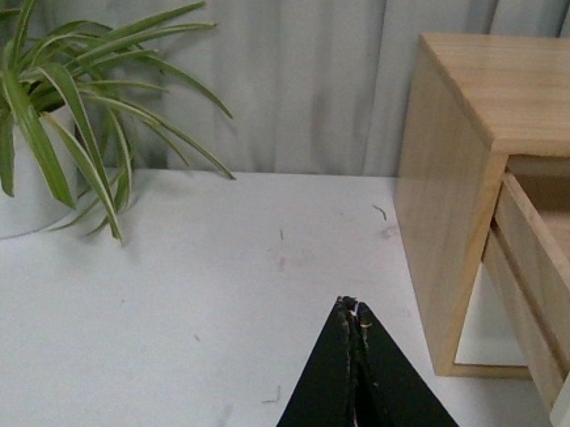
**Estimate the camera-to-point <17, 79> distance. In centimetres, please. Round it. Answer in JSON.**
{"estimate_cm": 48}

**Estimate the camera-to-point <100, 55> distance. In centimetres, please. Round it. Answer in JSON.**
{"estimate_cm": 57}

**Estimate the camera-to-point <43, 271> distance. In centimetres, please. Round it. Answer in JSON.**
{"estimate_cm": 52}

